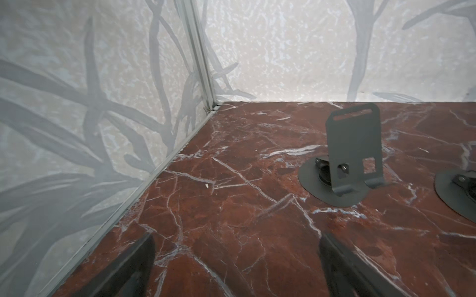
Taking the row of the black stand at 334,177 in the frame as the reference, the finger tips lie below it.
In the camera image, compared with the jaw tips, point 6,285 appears lower.
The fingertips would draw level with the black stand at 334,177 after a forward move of 0.083 m.
